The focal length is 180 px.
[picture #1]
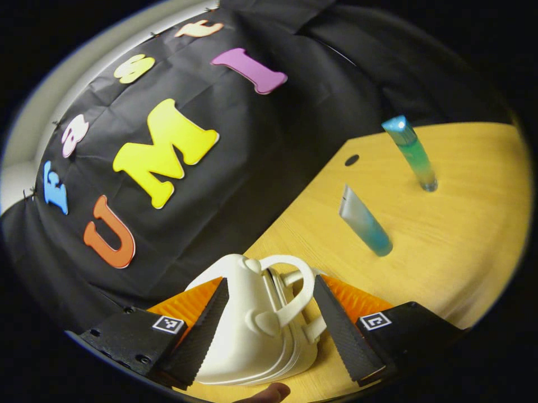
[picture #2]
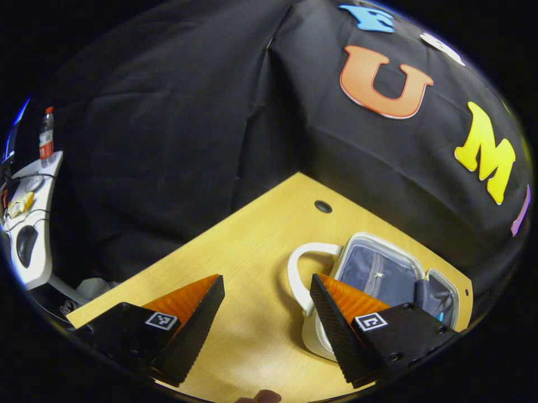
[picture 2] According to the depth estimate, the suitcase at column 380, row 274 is 9 inches from the camera.
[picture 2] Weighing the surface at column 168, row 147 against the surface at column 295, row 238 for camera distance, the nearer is the surface at column 295, row 238.
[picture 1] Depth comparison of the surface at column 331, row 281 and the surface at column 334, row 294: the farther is the surface at column 331, row 281.
